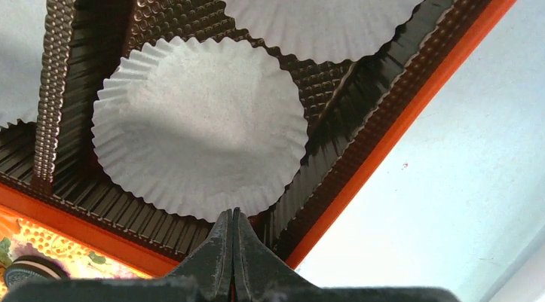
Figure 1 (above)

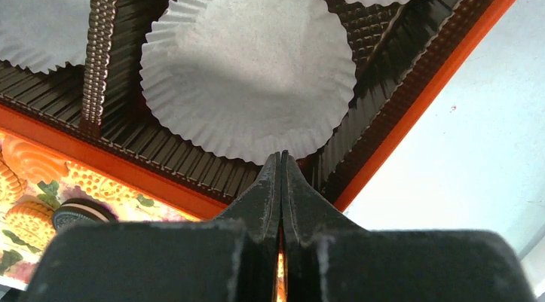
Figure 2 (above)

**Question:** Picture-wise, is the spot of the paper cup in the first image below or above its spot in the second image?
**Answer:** Below

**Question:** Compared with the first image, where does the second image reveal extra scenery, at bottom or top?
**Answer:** Bottom

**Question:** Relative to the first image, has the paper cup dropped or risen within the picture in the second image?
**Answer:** Risen

